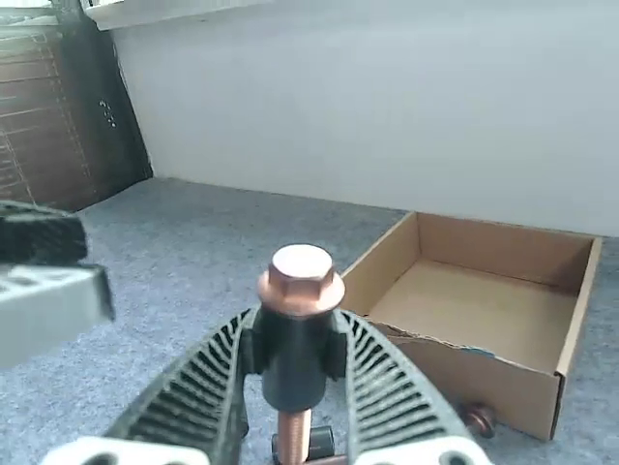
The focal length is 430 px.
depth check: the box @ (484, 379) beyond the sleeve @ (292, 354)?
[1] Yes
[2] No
1
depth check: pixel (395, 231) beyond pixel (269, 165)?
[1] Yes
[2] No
2
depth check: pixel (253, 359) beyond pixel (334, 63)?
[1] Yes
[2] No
2
